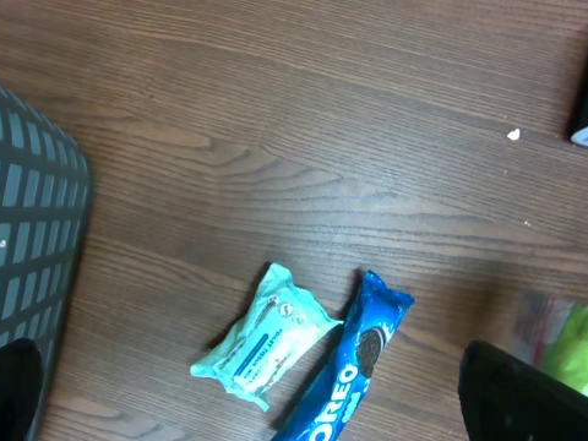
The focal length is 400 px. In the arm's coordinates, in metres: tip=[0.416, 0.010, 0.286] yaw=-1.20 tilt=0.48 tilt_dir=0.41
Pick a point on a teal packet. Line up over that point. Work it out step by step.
Teal packet: pixel (286, 324)
Where the gripper would land: (251, 262)
Offset right in the image: about 0.032 m
Offset up in the image: about -0.051 m
Image right, in the arm's axes = (cos(yaw), sin(yaw)) = (cos(-1.20), sin(-1.20)) = (0.362, -0.932)
Image up, in the arm's axes = (-sin(yaw), cos(yaw)) = (0.932, 0.362)
Move = offset right * image right + offset up * image up = 0.032 * (0.362, -0.932) + (-0.051) * (0.932, 0.362) = (-0.036, -0.048) m
Goal = tip + move = (0.416, 0.010) + (-0.036, -0.048) = (0.380, -0.038) m
Distance to move = sqrt((-0.036)^2 + (-0.048)^2) = 0.060 m
Lined up before the move (within 0.02 m)? 0.060 >= 0.02, so no
